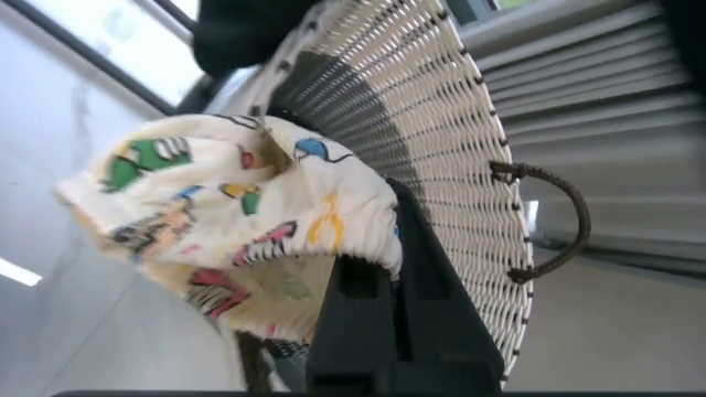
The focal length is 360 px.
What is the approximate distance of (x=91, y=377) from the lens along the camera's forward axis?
0.599m

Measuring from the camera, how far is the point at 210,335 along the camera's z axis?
0.751 m

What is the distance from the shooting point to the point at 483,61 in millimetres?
988

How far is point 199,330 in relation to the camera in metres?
0.739

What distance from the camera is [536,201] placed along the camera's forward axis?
139.3 cm

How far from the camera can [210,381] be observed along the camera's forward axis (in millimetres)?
756
